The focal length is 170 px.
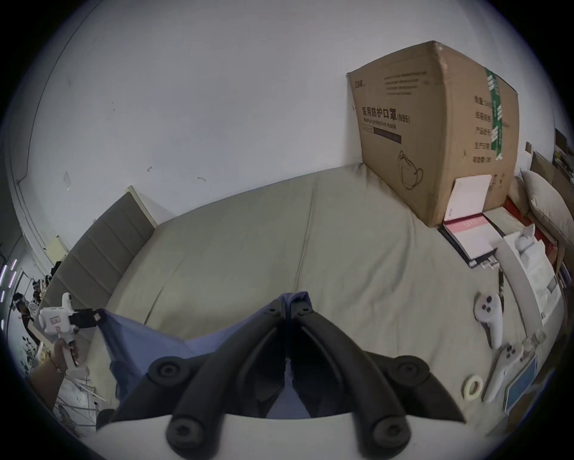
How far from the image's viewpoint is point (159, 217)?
1063mm

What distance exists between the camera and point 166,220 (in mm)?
1084

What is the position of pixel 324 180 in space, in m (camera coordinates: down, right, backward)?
(-0.238, 0.178, -0.783)

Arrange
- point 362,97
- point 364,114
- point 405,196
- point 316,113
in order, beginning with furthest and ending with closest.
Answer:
point 316,113, point 364,114, point 362,97, point 405,196

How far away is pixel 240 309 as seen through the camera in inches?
14.64

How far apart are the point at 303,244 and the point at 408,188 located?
405 millimetres

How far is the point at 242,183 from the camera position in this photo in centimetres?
94.3

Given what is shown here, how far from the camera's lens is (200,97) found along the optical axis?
0.623 meters

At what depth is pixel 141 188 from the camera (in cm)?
90.5

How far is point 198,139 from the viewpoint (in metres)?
0.767

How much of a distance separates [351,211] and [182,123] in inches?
37.45

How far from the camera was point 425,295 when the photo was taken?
0.263m

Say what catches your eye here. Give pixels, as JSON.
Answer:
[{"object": "pillow", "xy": [548, 202]}]

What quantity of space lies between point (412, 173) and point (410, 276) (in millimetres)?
330

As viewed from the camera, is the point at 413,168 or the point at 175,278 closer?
the point at 413,168

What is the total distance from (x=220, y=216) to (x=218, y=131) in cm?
45.5

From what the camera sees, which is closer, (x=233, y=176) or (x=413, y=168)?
(x=413, y=168)

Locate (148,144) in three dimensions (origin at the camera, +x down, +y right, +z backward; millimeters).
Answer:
(-527, -846, -730)
